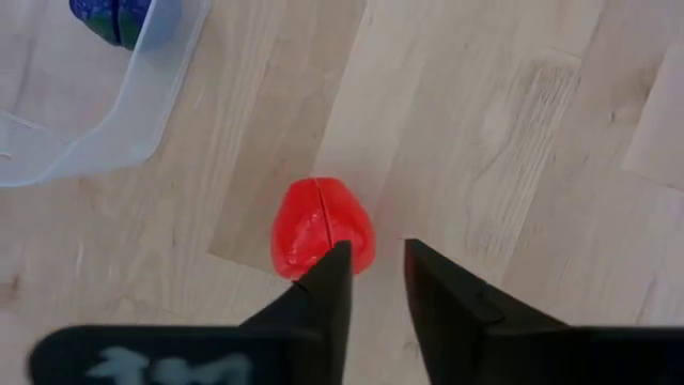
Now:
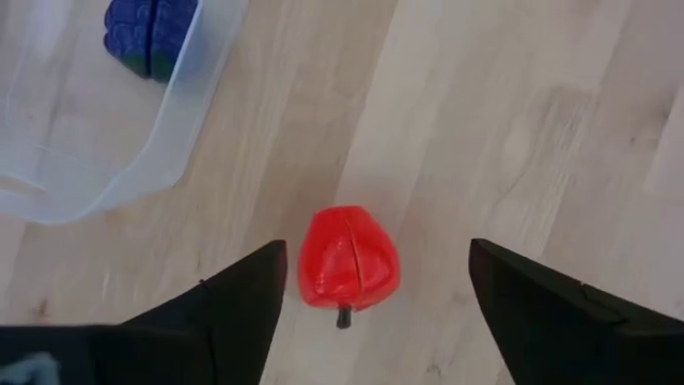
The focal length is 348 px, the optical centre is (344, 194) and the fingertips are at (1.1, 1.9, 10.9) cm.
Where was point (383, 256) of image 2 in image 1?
[356, 227]
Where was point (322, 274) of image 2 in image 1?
[294, 245]
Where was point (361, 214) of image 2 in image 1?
[336, 185]
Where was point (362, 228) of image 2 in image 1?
[337, 199]
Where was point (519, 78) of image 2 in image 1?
[502, 50]
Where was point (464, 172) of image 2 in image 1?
[443, 146]
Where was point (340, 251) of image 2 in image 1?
[315, 223]
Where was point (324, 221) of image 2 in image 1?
[298, 193]
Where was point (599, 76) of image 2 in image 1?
[581, 50]
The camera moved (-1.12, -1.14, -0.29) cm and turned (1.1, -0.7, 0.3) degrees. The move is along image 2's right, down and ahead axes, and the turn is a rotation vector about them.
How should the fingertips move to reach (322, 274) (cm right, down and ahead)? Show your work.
In image 1: (294, 245)
Lens distortion: small
Without the rotation = (294, 245) rotated by (-1.1, 0.7, -0.3) degrees = (298, 252)
Disparity in x = 298 - 322 = -24 px
Pixels from centre = 298 - 344 = -46 px
Depth = (focal length * move right - pixels from centre * move ahead) / disparity = (348 * (-1.12) - (-46) * (-0.29)) / (-24) = (-389.76 - 13.34) / (-24) = -403.1 / (-24) = 16.8 cm
Right of the camera = (x - centre x) * depth / focal length = (322 - 344) * 16.8 / 348 = -1.1 cm
Down from the camera = (y - centre y) * depth / focal length = (274 - 194) * 16.8 / 348 = 3.9 cm
From the fingertips = (right, down, depth) - fingertips = (-1.1, 3.9, 16.8) - (1.1, 1.9, 10.9) = (-2.2, 2.0, 5.9) cm
Is that point where the fingertips would close? no
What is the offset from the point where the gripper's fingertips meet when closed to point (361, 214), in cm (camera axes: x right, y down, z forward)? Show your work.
In image 1: (336, 185)
Lens distortion: small
Without the rotation = (336, 185) rotated by (-1.1, 0.7, -0.3) degrees = (340, 192)
Disparity in y = 192 - 214 = -22 px
Pixels from centre = 192 - 194 = -2 px
Depth = (focal length * move down - pixels from centre * move ahead) / disparity = (348 * (-1.14) - (-2) * (-0.29)) / (-22) = (-396.72 - 0.58) / (-22) = -397.3 / (-22) = 18.1 cm
Right of the camera = (x - centre x) * depth / focal length = (361 - 344) * 18.1 / 348 = 0.9 cm
Down from the camera = (y - centre y) * depth / focal length = (214 - 194) * 18.1 / 348 = 1.0 cm
From the fingertips = (right, down, depth) - fingertips = (0.9, 1.0, 18.1) - (1.1, 1.9, 10.9) = (-0.2, -0.9, 7.2) cm
Is that point where the fingertips would close? no
